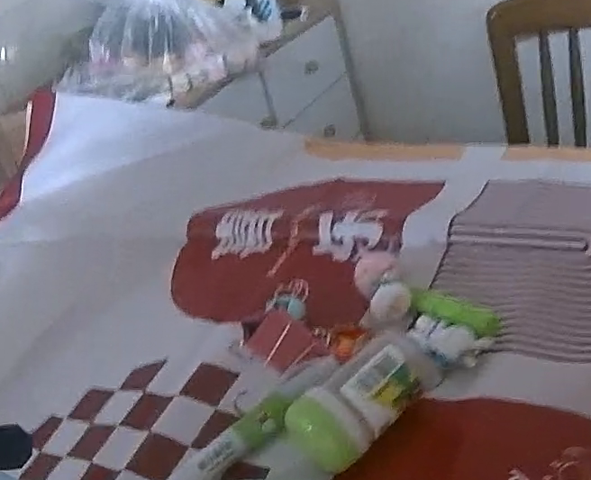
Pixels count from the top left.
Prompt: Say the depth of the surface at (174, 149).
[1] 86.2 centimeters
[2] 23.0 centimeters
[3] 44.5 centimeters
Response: [1]

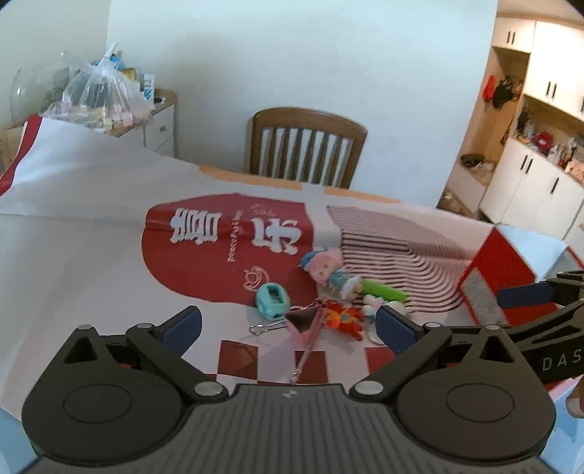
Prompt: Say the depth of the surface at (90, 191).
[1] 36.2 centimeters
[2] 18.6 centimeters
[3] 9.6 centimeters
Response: [1]

